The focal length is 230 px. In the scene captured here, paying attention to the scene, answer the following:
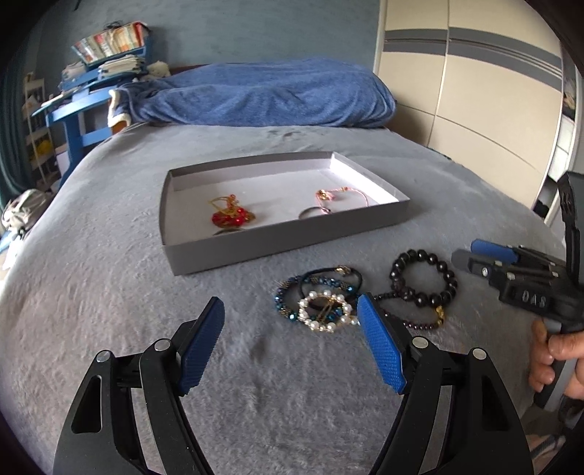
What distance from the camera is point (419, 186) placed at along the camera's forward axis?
1.369ft

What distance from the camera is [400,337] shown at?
7.5 cm

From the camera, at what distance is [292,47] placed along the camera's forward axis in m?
1.29

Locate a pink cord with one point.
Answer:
(338,196)

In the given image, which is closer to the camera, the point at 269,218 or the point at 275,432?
the point at 275,432

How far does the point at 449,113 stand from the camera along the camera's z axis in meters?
1.05

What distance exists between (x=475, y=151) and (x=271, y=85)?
1.23m

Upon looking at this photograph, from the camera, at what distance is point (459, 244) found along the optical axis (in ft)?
0.85

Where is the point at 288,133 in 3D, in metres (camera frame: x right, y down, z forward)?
(-0.012, -0.342, 0.655)

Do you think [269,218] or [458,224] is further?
[458,224]

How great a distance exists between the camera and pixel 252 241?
191 mm

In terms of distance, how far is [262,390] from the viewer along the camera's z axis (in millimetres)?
116

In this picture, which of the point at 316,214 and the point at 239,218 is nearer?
the point at 239,218

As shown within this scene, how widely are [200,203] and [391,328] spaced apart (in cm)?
27.2

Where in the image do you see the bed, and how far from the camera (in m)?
(110, 292), 0.154 m

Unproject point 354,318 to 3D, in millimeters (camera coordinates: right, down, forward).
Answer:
(49, 59, 162)

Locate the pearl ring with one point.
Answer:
[326, 313]

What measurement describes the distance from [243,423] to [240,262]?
0.14m

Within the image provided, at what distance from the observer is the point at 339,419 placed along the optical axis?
10.1 cm

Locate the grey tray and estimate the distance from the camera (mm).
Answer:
(277, 241), 205 mm

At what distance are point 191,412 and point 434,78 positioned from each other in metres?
1.90
